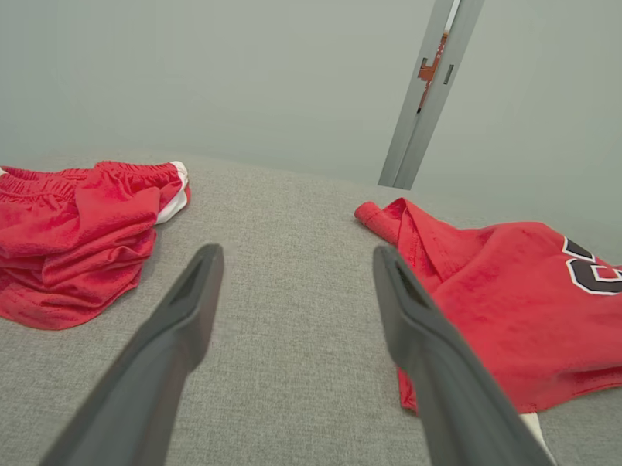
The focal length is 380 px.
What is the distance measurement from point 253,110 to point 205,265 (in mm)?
692

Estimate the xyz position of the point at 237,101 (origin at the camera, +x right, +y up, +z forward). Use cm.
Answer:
(-14.2, 25.4, 72.2)

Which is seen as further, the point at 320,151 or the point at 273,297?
the point at 320,151

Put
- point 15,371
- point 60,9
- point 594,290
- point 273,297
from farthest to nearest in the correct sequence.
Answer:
point 60,9 → point 594,290 → point 273,297 → point 15,371

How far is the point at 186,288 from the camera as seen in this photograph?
8.6 cm

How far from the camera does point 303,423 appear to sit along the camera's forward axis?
200 mm

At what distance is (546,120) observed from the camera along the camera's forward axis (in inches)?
30.00

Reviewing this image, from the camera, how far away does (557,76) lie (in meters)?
0.720

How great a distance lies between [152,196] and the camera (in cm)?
27.5

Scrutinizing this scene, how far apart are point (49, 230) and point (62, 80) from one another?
2.080ft

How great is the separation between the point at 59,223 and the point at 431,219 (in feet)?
1.026

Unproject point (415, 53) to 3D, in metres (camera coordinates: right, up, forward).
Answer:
(0.187, 0.323, 0.693)

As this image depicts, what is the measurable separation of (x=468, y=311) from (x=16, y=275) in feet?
0.980

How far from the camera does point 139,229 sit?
0.246 meters

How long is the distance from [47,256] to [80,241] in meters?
0.022

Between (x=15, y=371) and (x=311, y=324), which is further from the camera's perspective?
(x=311, y=324)

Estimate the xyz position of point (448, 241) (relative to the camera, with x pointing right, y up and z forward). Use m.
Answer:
(0.121, -0.008, 0.344)

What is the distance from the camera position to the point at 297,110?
28.98 inches

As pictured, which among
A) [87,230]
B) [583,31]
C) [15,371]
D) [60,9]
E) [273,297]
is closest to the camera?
[15,371]

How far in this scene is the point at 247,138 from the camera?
0.762 metres

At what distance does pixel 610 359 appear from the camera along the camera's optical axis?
0.237 meters

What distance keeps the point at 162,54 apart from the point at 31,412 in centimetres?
66.5
